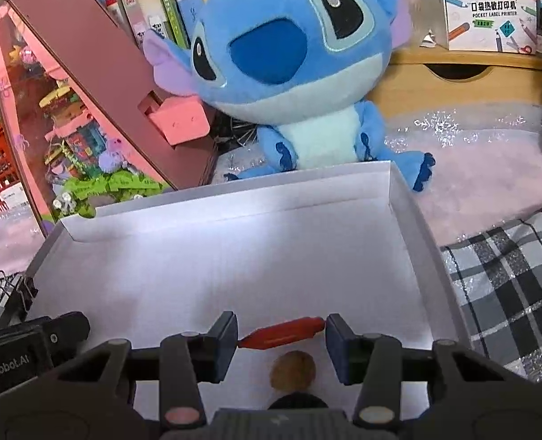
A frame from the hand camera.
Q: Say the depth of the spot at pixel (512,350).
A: ~12.8 cm
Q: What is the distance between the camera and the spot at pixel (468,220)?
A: ~20.9 cm
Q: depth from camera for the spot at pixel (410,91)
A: ~29.0 cm
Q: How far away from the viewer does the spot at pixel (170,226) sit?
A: ~26.0 cm
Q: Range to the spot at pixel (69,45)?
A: ~19.2 cm
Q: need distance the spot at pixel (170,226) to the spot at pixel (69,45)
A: ~17.0 cm
